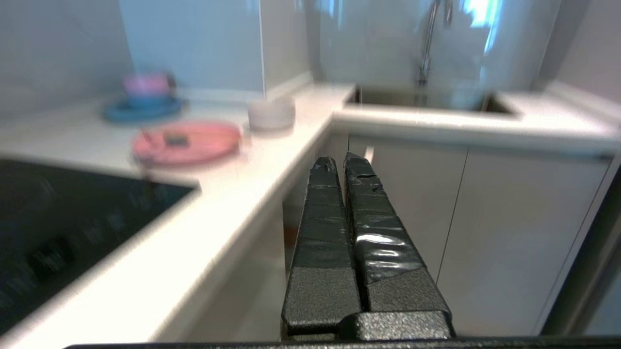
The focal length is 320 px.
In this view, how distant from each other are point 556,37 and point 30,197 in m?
1.50

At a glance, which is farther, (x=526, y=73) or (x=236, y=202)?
(x=526, y=73)

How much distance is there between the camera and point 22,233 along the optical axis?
0.36 metres

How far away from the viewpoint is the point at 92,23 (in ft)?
2.65

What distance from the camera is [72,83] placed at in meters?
0.78

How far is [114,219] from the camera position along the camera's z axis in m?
0.39

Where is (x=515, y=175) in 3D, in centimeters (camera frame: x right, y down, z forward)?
(52.3, -0.7, 79.9)

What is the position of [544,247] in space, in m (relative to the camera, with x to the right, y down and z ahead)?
(0.642, 0.190, 0.859)

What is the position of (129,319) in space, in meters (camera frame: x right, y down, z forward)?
(-0.155, 0.121, 0.269)

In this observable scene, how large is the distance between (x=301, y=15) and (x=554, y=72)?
0.88 meters

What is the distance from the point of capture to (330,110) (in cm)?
89.0

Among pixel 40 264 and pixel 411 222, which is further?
pixel 411 222

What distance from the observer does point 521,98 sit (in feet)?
3.25

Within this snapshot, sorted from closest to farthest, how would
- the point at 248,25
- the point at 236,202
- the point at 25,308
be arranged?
the point at 25,308
the point at 236,202
the point at 248,25

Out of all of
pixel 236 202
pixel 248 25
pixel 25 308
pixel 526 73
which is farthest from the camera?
pixel 526 73

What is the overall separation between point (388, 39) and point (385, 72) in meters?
0.13

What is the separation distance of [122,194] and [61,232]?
0.09m

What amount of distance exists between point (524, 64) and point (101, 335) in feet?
4.88

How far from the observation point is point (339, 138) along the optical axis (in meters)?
0.89

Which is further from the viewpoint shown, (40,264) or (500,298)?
(500,298)

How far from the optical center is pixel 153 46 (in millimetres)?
893

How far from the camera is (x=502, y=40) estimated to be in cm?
118.9

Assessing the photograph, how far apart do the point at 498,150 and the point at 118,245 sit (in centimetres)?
82.6
